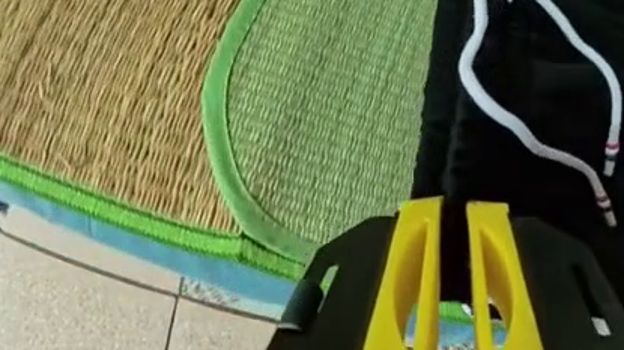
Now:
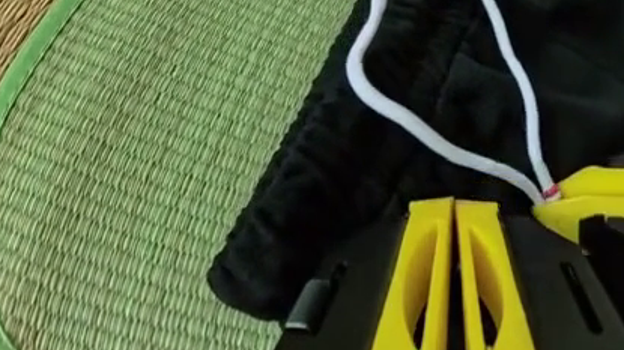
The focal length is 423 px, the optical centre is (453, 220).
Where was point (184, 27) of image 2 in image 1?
[354, 0]
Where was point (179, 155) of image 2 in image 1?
[363, 84]
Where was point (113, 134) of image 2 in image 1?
[318, 70]
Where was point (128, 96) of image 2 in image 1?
[325, 46]
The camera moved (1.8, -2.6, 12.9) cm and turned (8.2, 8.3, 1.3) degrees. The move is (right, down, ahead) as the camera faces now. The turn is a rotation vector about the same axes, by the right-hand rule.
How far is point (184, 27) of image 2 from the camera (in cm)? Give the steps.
In image 1: (354, 0)
Lens distortion: too large to triangulate
Depth by eye ≈ 19.2 cm
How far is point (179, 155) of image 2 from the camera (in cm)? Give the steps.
In image 1: (363, 84)
Lens distortion: too large to triangulate
Depth by eye ≈ 18.2 cm
